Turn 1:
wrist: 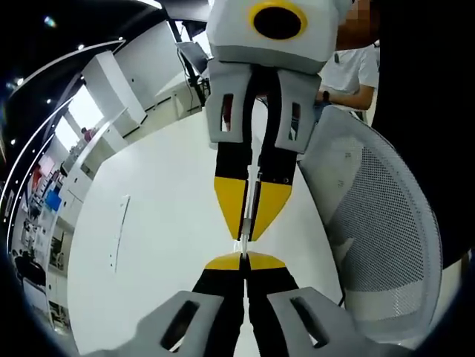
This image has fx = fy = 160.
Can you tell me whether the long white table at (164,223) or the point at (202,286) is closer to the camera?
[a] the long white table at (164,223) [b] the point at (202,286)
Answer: b
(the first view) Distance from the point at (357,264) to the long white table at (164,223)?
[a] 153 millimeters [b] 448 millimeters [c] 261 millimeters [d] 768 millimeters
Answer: b
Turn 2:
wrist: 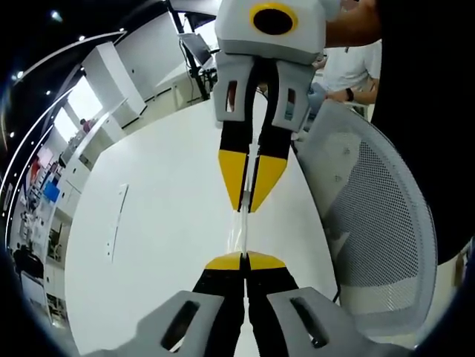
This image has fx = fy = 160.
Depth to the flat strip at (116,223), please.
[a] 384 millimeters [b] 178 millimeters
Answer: a
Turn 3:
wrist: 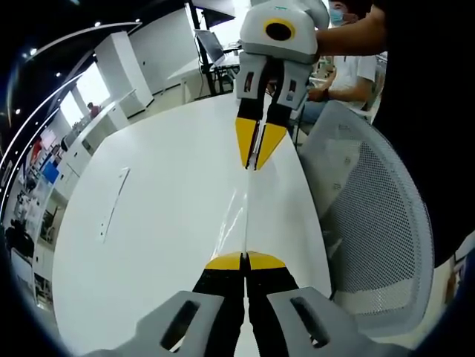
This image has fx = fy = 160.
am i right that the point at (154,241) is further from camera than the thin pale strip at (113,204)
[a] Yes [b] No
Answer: b
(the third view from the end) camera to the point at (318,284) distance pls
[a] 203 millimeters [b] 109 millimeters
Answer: a
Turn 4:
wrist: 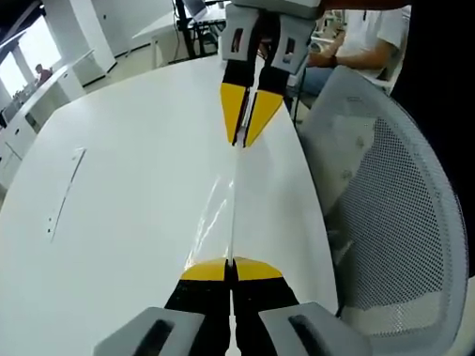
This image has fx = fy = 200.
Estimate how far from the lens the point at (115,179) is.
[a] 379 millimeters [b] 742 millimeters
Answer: a
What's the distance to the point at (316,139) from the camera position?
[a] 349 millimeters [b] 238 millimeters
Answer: a
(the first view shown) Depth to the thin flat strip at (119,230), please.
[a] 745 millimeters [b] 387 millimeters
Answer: b
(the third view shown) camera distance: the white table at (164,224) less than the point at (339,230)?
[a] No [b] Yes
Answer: a
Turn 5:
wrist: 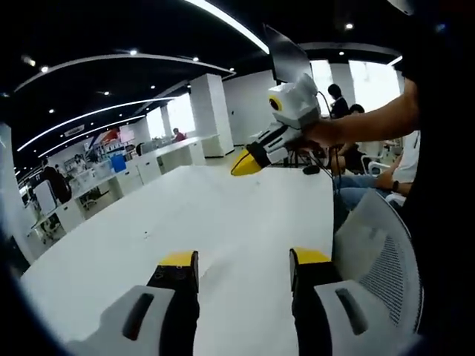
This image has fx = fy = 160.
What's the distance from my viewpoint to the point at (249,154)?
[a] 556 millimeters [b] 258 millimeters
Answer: b
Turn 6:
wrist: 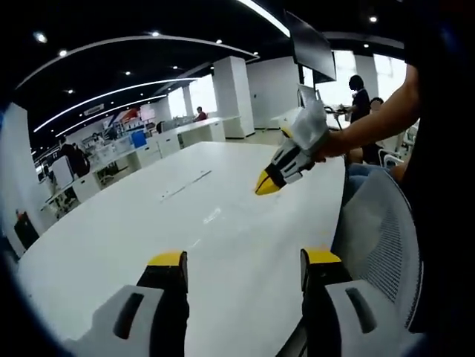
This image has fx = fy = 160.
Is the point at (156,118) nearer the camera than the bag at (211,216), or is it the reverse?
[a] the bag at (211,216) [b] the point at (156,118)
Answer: a
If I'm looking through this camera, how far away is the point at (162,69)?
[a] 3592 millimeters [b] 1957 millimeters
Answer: a
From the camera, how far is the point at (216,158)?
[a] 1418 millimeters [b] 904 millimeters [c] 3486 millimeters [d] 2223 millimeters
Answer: b
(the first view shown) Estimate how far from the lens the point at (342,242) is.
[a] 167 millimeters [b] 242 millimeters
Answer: b
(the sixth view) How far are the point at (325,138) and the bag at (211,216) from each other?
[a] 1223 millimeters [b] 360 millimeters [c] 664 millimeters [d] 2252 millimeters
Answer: b
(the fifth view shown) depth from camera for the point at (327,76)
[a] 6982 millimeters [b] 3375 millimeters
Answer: b
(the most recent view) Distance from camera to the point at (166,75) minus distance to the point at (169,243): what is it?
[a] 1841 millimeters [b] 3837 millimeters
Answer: b
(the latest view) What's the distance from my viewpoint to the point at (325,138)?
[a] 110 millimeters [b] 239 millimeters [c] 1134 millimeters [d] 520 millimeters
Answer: b
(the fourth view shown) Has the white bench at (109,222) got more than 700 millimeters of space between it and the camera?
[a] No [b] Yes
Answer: a
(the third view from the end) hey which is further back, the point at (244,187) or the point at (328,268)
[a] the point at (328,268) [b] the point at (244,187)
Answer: b
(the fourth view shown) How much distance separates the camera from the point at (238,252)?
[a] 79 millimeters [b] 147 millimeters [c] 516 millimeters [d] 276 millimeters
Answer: d
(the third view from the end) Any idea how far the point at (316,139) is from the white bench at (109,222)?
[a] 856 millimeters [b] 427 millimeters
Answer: b
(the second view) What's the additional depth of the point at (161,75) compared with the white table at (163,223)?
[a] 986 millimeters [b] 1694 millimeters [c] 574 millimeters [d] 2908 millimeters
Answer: d
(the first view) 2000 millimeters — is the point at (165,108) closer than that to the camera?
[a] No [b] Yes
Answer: a
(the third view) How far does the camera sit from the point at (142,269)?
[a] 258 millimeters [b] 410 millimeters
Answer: a
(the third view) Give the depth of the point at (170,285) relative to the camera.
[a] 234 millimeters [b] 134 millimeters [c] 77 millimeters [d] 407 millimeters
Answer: a
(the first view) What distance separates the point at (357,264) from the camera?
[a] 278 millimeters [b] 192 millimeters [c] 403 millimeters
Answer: b
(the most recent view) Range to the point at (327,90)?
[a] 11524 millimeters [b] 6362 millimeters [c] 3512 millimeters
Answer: c
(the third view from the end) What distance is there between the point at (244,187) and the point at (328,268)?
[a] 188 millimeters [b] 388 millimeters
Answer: a
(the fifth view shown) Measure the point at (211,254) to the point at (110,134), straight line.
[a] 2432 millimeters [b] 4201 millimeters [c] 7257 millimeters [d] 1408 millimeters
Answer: c
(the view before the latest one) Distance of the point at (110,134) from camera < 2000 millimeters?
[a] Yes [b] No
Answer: b
